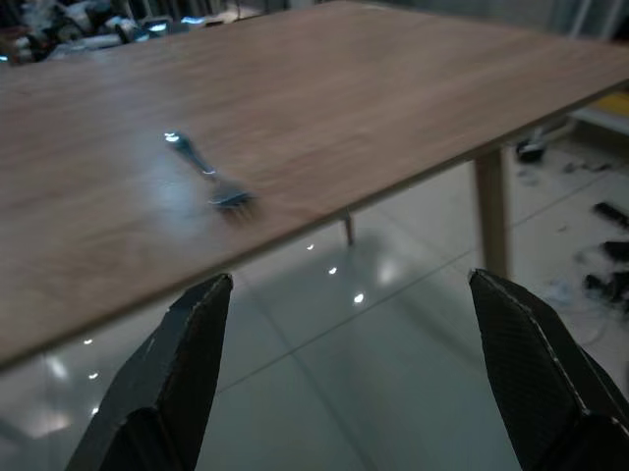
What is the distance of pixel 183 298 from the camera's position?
9.1cm

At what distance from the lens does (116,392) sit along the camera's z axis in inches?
2.75

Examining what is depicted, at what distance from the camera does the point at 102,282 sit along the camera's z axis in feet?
0.732

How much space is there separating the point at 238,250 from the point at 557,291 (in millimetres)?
1116

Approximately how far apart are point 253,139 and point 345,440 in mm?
686

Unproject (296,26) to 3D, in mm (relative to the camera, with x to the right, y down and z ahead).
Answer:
(-34, -386, 740)

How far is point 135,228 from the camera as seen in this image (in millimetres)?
257

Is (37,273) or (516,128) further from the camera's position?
(516,128)

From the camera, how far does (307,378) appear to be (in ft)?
2.973

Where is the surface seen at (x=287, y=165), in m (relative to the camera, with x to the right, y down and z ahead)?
(-0.020, -0.051, 0.299)

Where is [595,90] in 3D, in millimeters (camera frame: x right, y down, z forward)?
(247, -126, 350)

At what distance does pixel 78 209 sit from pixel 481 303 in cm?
27.2

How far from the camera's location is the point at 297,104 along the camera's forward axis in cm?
38.6

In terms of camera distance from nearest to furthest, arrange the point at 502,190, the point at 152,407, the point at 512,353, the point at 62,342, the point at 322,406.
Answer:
the point at 152,407 < the point at 512,353 < the point at 62,342 < the point at 502,190 < the point at 322,406

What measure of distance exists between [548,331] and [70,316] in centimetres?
21.6

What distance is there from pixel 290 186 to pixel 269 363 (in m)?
0.746

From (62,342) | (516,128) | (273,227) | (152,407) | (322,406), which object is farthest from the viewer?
(322,406)

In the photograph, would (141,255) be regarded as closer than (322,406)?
Yes

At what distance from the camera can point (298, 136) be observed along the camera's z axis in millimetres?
333

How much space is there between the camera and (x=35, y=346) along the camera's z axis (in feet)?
0.643

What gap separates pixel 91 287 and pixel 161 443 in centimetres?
18.4

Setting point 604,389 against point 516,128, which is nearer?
point 604,389

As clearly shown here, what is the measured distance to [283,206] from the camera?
261 millimetres
